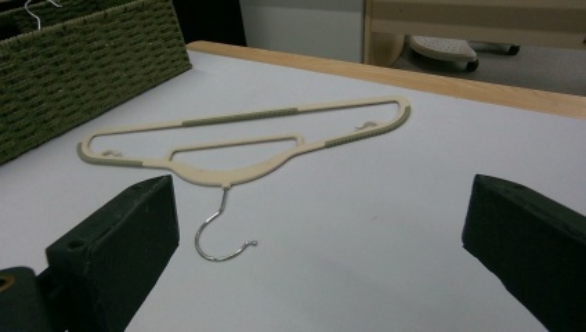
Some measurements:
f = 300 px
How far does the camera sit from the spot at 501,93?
39.4 centimetres.

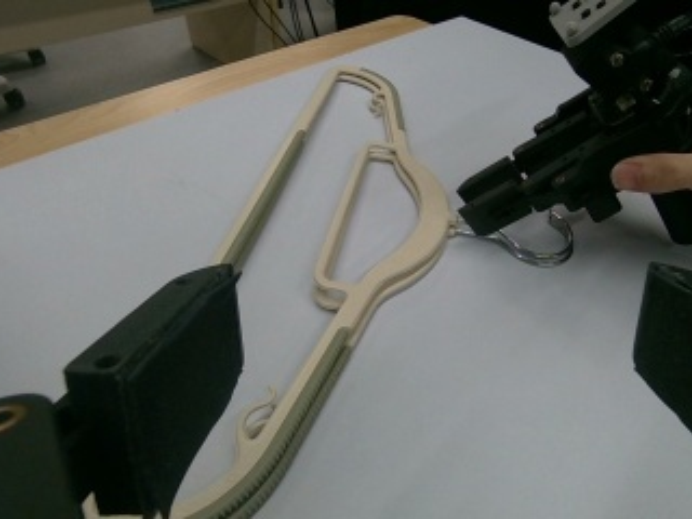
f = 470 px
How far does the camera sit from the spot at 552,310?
25.4 centimetres.

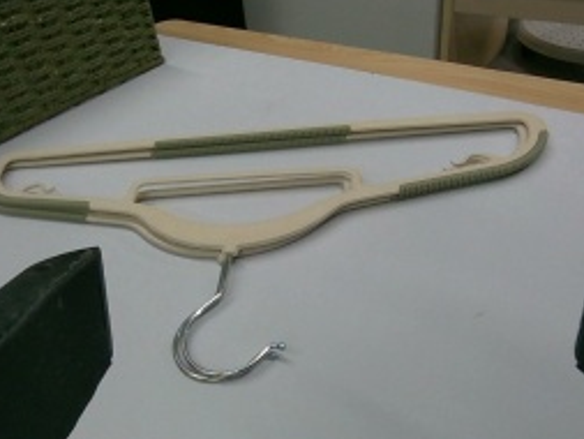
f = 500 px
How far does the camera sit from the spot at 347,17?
160.4 centimetres.

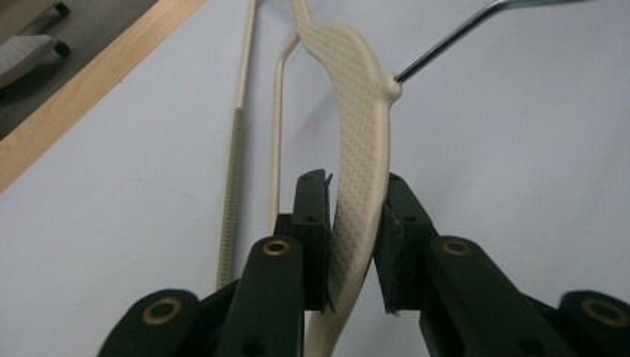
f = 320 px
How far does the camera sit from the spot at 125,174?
22.2 centimetres.

